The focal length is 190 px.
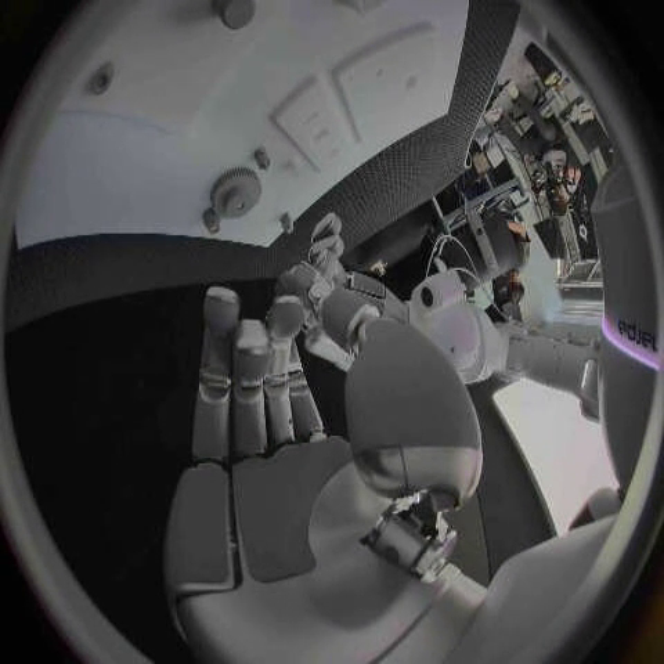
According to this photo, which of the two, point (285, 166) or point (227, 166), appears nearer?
point (227, 166)

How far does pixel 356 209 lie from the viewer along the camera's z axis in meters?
0.42

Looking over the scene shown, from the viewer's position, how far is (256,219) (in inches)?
10.32

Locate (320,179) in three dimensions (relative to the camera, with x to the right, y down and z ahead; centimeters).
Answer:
(-1.0, -18.8, 25.2)

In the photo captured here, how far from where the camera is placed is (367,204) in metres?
0.42

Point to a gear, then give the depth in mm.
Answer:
[237, 194], 173 mm

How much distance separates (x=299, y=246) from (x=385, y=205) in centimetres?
26.2

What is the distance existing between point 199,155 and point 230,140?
3.1 centimetres

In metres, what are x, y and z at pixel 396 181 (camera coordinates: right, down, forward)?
(0.162, -0.278, 0.364)

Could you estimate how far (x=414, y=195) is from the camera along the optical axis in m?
0.48

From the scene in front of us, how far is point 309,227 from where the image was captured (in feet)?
1.29

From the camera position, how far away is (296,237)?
404 mm

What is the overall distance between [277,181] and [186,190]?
0.12 meters

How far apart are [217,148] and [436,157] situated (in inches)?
17.00

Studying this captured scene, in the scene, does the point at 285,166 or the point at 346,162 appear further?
the point at 346,162

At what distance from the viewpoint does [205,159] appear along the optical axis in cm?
12.6

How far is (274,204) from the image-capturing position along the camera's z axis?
253 mm

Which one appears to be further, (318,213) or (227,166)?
(318,213)
